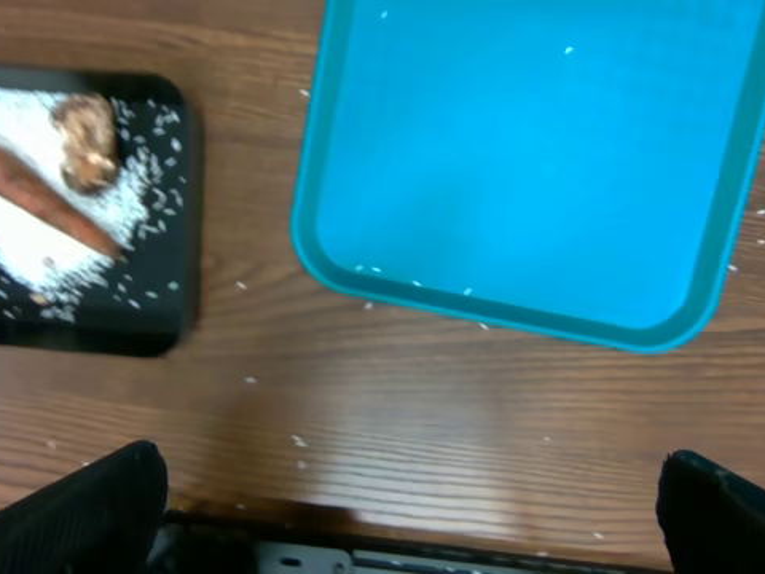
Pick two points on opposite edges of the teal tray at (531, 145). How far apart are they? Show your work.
Physical span ≈ 30.5 cm
Edge pixels: (312, 104), (750, 181)
Span in the image = √((750 - 312)² + (181 - 104)²) = 445 px
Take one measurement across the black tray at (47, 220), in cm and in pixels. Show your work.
Physical span ≈ 20.0 cm
Edge pixels: (39, 346), (57, 70)
Span in the image = √((57 - 39)² + (346 - 70)²) = 277 px
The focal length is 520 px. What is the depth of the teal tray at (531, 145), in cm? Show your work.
Depth = focal length × physical span / span in the image = 520 × 30.5 / 445 = 35.6 cm
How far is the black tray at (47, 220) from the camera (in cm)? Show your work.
Depth = focal length × physical span / span in the image = 520 × 20.0 / 277 = 37.5 cm
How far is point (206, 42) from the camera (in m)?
0.362
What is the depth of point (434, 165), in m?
0.366
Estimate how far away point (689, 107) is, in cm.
35.9
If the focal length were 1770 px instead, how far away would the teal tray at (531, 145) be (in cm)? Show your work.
Depth = focal length × physical span / span in the image = 1770 × 30.5 / 445 = 121.3 cm
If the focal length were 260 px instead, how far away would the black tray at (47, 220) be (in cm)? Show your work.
Depth = focal length × physical span / span in the image = 260 × 20.0 / 277 = 18.8 cm
